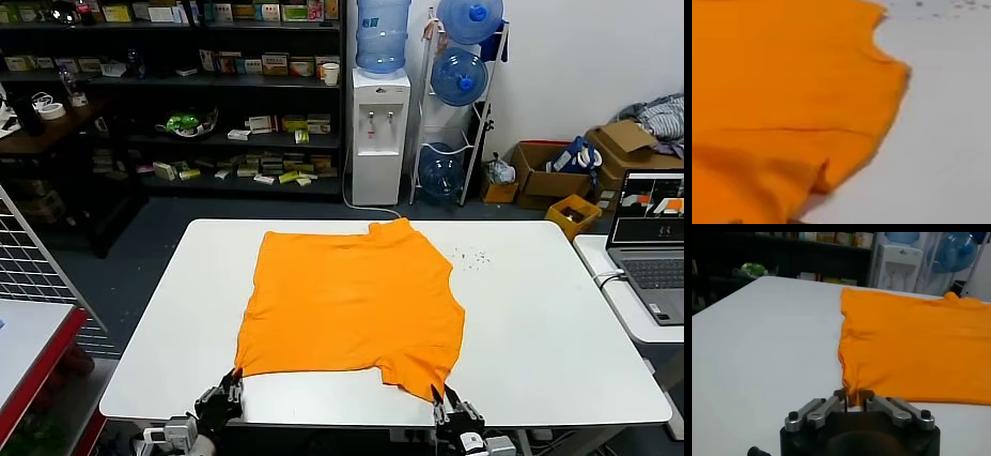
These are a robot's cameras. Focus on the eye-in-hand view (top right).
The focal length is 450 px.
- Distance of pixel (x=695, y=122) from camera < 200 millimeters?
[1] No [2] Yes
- 1
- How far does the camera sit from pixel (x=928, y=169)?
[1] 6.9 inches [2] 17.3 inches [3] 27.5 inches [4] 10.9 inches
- 4
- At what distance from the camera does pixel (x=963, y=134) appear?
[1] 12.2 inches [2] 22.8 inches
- 1
